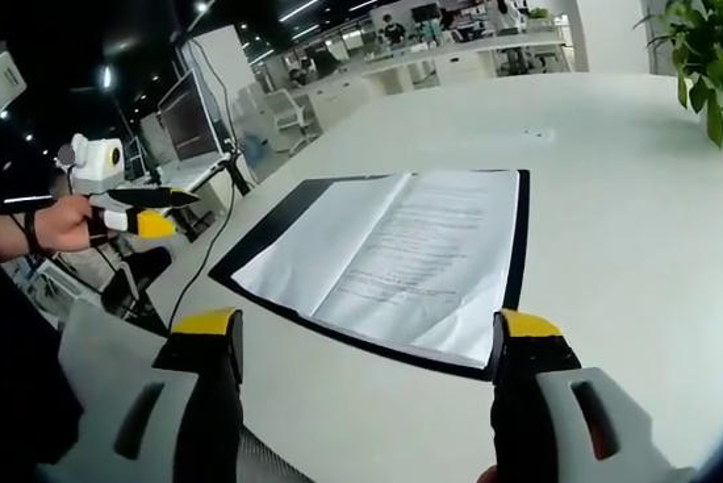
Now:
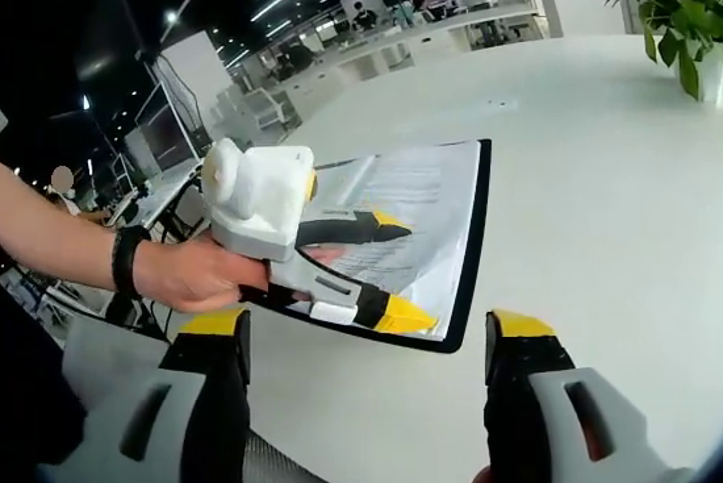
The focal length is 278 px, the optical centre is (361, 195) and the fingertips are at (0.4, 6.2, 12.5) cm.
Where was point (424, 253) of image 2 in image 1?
[467, 279]
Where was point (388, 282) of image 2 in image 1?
[430, 305]
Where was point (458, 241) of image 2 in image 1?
[500, 269]
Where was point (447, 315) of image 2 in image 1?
[489, 343]
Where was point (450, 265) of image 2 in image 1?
[493, 293]
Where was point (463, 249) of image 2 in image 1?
[505, 277]
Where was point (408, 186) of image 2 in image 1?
[447, 209]
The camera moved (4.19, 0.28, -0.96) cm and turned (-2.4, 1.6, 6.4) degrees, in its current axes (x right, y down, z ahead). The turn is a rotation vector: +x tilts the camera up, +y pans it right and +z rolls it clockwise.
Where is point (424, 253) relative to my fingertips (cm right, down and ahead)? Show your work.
Match in image 1: (467, 279)
Lens distortion: too large to triangulate
Estimated depth ≈ 26.3 cm
Right of the camera ≈ 6.2 cm
Down from the camera ≈ 5.7 cm
From the fingertips = (right, down, depth) - fingertips = (6.2, 5.7, 26.3) - (0.4, 6.2, 12.5) = (5.8, -0.5, 13.8) cm
If I closed now, would that point be between the fingertips? no
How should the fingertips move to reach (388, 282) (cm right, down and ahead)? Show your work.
Match in image 1: (430, 305)
Lens distortion: too large to triangulate
Estimated depth ≈ 25.4 cm
Right of the camera ≈ 2.6 cm
Down from the camera ≈ 8.2 cm
From the fingertips = (right, down, depth) - fingertips = (2.6, 8.2, 25.4) - (0.4, 6.2, 12.5) = (2.2, 2.0, 12.9) cm
If I closed now, would that point be between the fingertips? no
